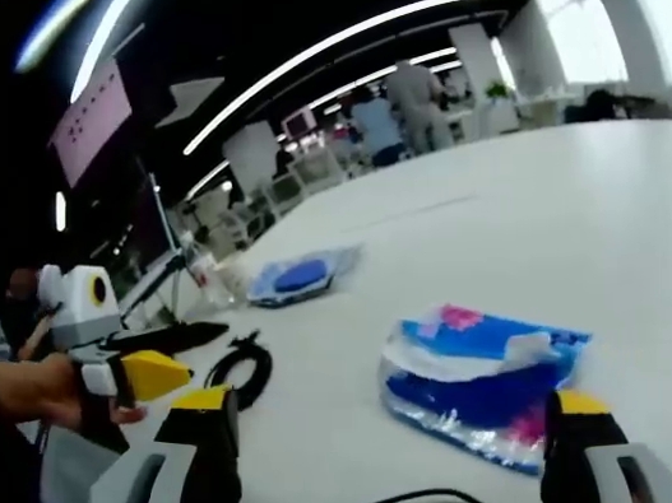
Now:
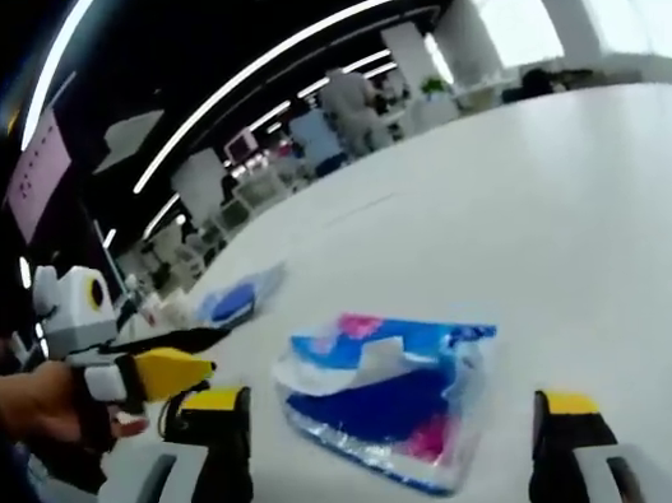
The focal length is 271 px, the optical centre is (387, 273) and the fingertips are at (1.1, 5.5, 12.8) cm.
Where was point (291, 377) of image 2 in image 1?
[402, 359]
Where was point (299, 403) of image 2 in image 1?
[400, 386]
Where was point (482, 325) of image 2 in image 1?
[577, 332]
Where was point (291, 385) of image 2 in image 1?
[404, 367]
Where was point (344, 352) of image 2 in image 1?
[450, 341]
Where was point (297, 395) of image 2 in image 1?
[405, 378]
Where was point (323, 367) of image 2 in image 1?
[437, 353]
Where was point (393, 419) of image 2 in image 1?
[499, 408]
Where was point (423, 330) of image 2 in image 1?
[524, 330]
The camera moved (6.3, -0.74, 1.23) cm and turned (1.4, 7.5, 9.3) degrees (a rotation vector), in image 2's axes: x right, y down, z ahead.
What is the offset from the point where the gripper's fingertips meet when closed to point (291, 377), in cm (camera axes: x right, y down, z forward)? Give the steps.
Same point in image 1: (402, 359)
Lens distortion: too large to triangulate
Depth ≈ 16.3 cm
Right of the camera ≈ -6.4 cm
Down from the camera ≈ 6.9 cm
Offset = (right, down, depth) - fingertips = (-6.4, 6.9, 16.3) - (1.1, 5.5, 12.8) = (-7.5, 1.4, 3.5) cm
Between the fingers? no
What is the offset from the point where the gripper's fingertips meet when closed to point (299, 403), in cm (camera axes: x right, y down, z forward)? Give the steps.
Same point in image 1: (400, 386)
Lens distortion: too large to triangulate
Depth ≈ 17.3 cm
Right of the camera ≈ -6.4 cm
Down from the camera ≈ 9.4 cm
Offset = (right, down, depth) - fingertips = (-6.4, 9.4, 17.3) - (1.1, 5.5, 12.8) = (-7.5, 3.9, 4.5) cm
Between the fingers? no
